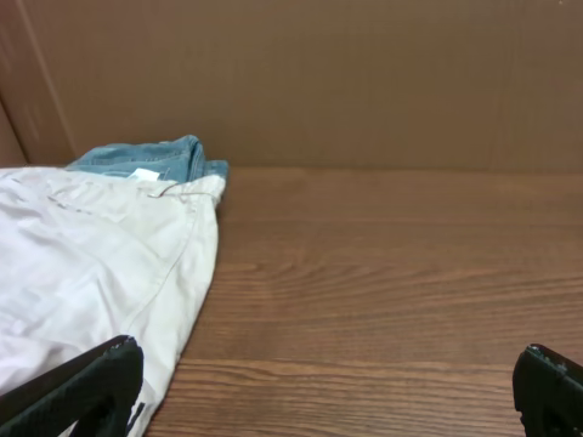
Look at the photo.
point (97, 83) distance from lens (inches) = 25
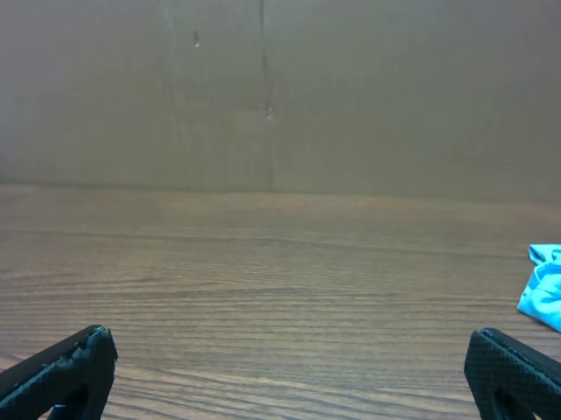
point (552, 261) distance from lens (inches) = 16
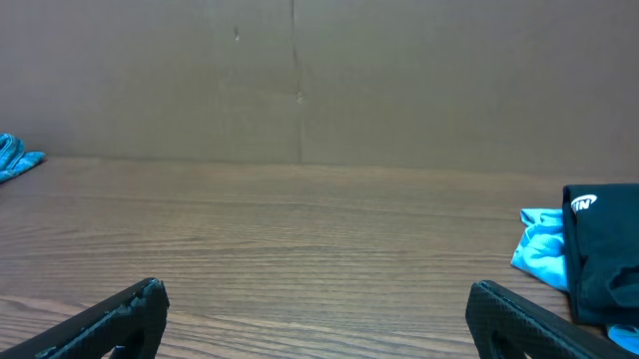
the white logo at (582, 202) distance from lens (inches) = 14
